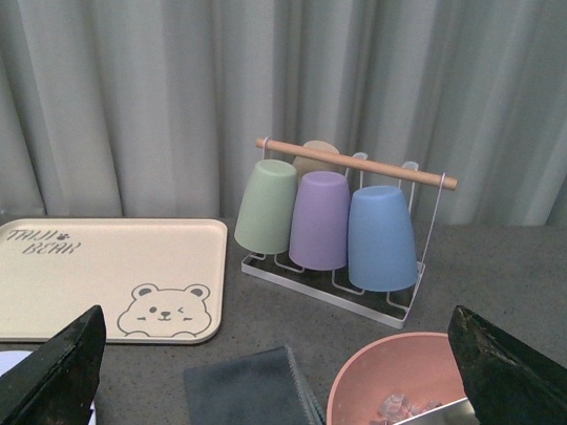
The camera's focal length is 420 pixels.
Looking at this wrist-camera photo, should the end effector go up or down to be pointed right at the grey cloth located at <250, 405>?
Down
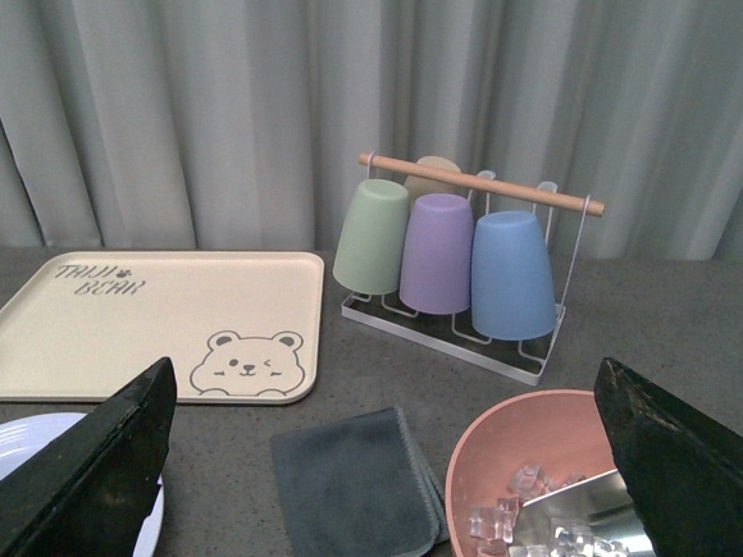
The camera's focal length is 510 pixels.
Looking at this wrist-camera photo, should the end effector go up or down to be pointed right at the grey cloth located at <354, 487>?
Down
